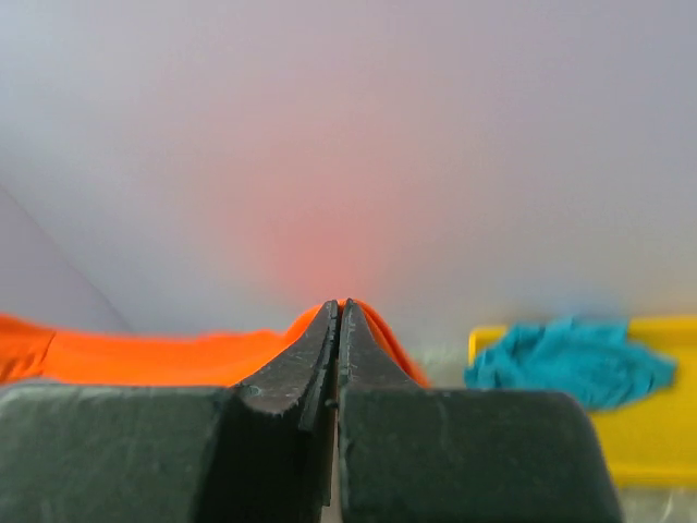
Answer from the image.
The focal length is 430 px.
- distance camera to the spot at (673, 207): 0.575 metres
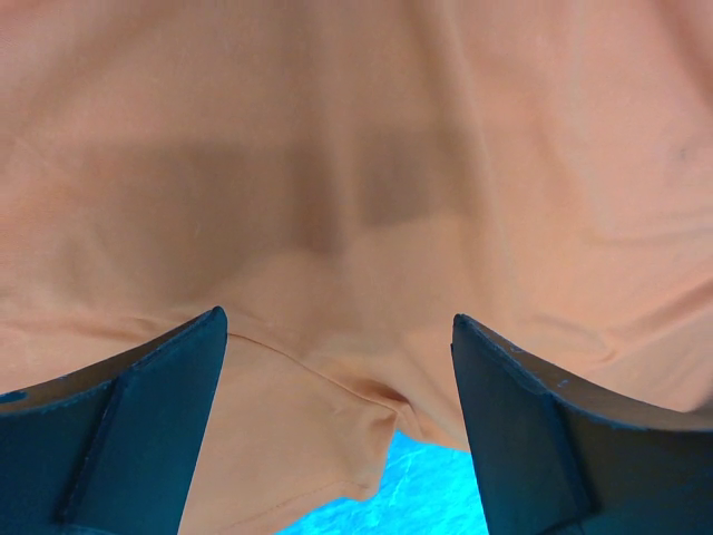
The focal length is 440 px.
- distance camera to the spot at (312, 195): 0.173 metres
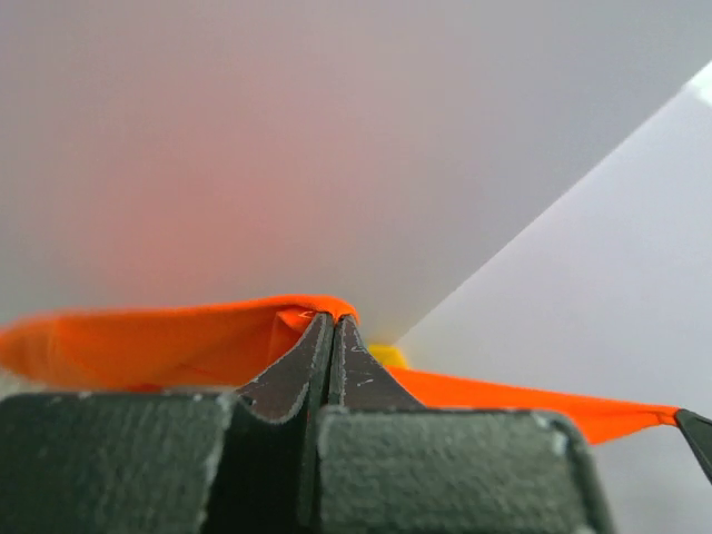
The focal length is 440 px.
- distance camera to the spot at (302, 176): 0.617 metres
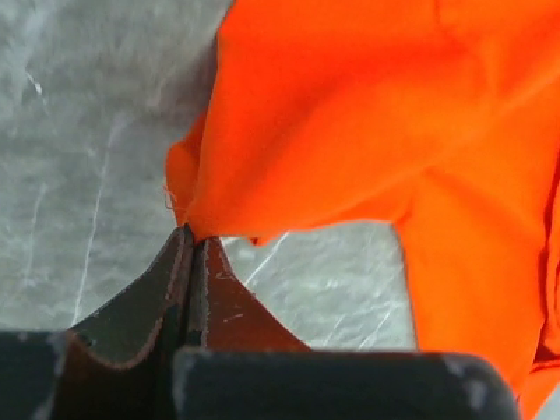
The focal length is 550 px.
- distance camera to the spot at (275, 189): 0.183 metres
